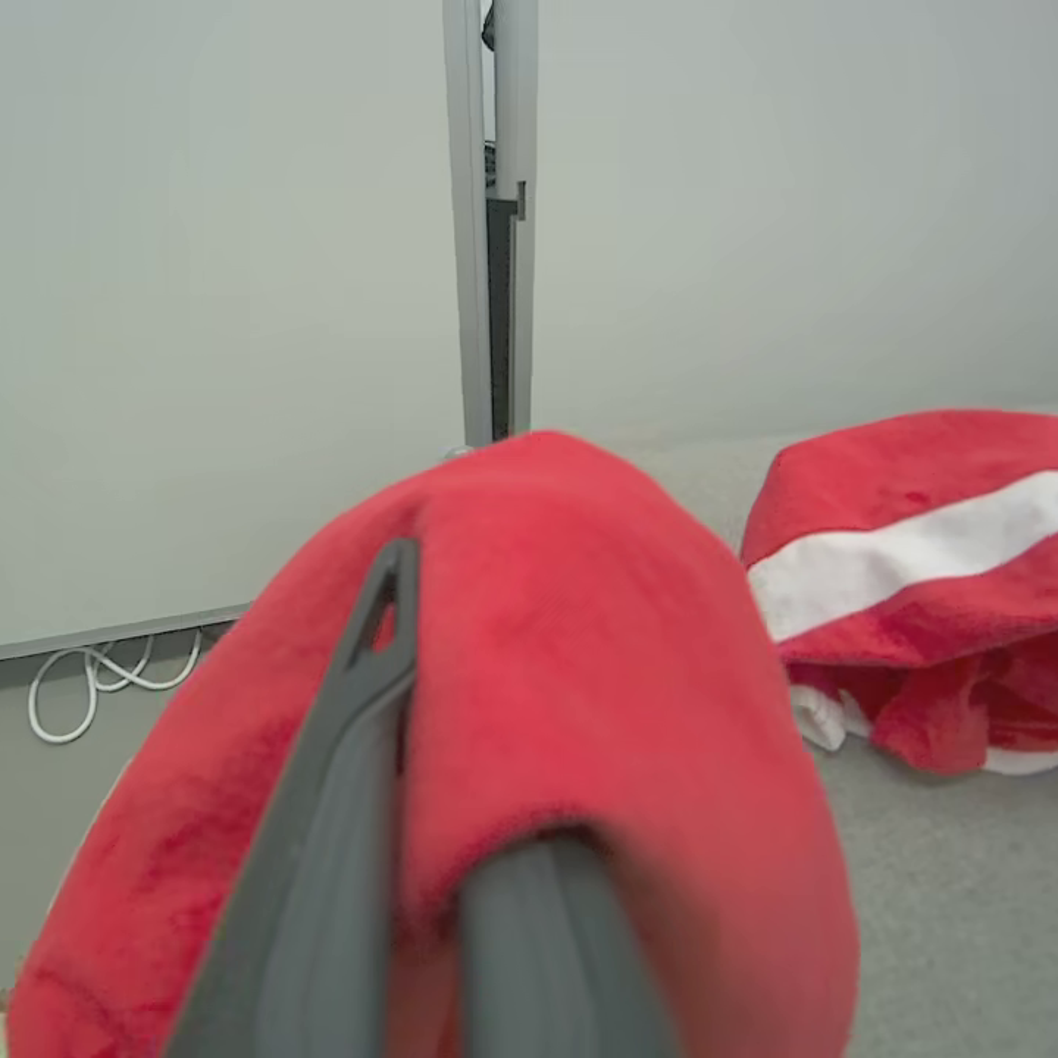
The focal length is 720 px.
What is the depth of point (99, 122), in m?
0.551
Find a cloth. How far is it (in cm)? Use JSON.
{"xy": [989, 563], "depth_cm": 22.6}
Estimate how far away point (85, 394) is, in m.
0.662
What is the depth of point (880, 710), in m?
0.260
